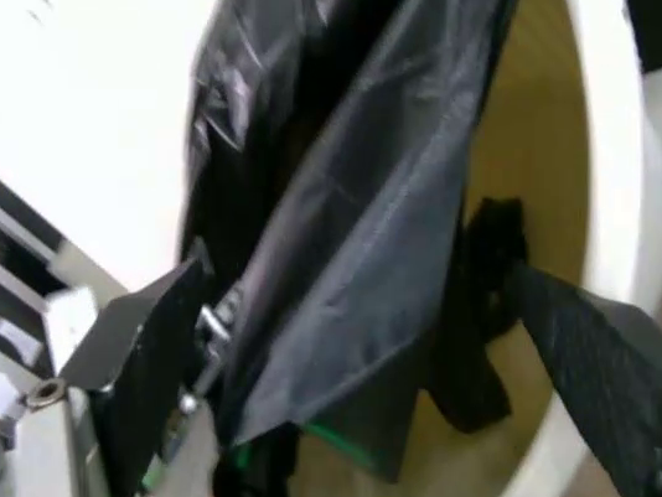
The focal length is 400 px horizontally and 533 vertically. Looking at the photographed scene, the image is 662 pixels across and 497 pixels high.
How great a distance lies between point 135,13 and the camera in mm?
501

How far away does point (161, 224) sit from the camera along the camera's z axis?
2.251ft

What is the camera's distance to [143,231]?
701 mm

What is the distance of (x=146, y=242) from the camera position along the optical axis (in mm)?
716

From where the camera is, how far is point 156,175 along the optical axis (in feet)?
2.068

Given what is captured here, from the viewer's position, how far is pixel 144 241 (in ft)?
2.342

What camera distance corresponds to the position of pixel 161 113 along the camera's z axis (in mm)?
569

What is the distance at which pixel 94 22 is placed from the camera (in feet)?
1.685

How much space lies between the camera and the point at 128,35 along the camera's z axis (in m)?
0.517
